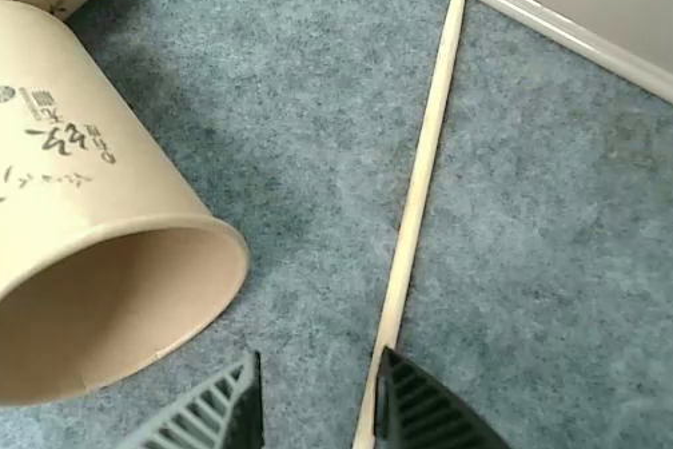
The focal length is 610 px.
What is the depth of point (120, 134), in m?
0.126
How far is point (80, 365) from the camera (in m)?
0.150
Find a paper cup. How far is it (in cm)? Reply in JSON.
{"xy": [50, 187], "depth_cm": 11.0}
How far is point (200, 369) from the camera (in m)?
0.156
